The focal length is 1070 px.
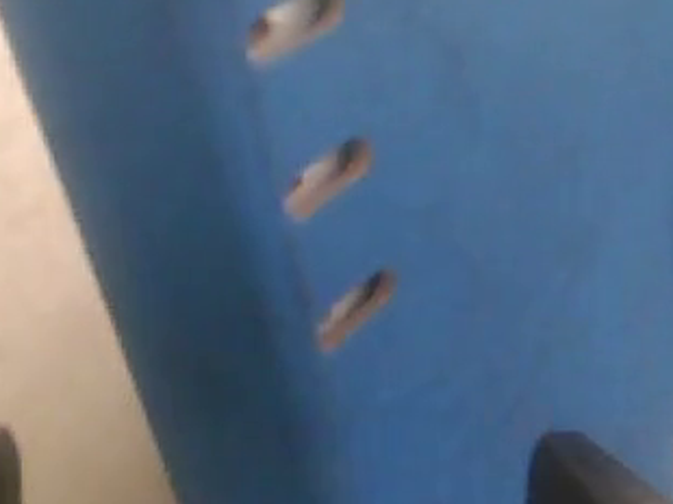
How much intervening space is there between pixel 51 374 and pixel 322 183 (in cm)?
9.7

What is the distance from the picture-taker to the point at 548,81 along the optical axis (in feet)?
0.459

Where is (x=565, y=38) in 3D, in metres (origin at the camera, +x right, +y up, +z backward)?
(0.030, 0.028, -0.141)

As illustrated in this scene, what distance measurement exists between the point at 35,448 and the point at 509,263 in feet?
0.292

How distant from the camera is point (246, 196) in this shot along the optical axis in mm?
103

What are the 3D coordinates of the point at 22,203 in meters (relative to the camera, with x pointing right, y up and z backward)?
(-0.058, 0.009, -0.197)

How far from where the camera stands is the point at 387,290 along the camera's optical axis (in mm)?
122

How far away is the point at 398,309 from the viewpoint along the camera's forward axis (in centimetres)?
12.5

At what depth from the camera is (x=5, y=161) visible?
0.647ft

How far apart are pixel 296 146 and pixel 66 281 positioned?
10.4 centimetres

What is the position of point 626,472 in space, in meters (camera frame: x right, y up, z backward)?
(0.028, -0.022, -0.106)

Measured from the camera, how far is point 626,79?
0.516 ft

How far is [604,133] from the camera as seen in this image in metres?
0.156

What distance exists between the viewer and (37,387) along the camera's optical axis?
0.606 ft

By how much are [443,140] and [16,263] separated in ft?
0.320

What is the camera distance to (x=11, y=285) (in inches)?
7.40

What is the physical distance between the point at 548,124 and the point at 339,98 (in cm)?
4.4
